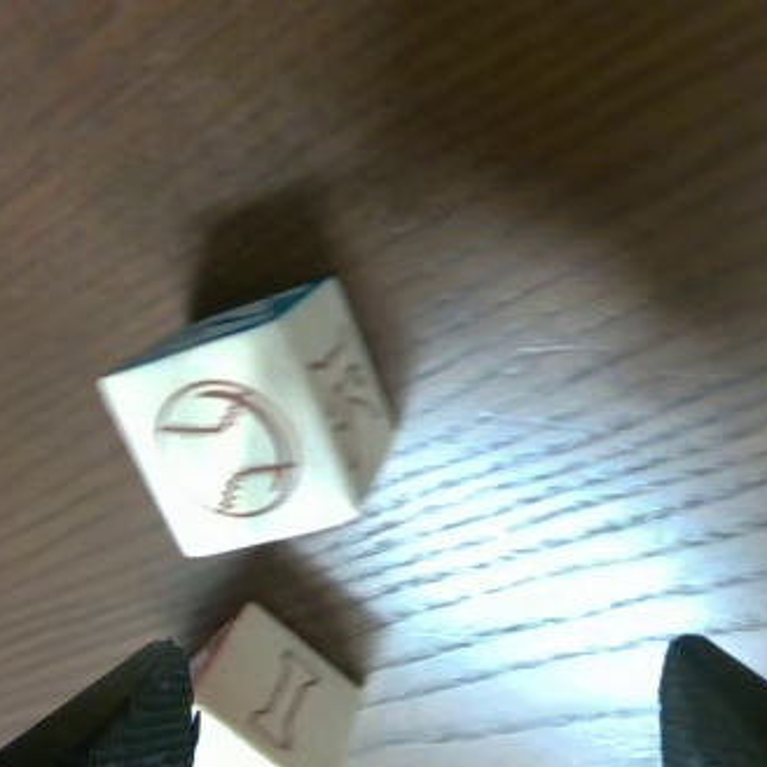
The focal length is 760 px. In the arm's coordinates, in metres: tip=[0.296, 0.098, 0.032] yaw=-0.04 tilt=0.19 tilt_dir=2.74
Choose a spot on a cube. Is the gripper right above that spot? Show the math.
Cube: at (249, 410)
Going straight down, the gripper lands at: (461, 521)
Offset right in the image ≈ -0.026 m
Offset up in the image ≈ 0.031 m
Image right, in the arm's axes = (cos(yaw), sin(yaw)) = (cos(-0.04), sin(-0.04)) = (0.999, -0.040)
Image up, in the arm's axes = (-sin(yaw), cos(yaw)) = (0.040, 0.999)
Move = offset right × image right + offset up × image up = -0.026 × (0.999, -0.040) + 0.031 × (0.040, 0.999) = (-0.025, 0.032) m
Goal = tip + move = (0.296, 0.098) + (-0.025, 0.032) = (0.271, 0.130) m
Distance to move = √((-0.025)² + 0.032²) = 0.041 m
Lined up (within 0.02 m)? 0.041 ≥ 0.02, so no
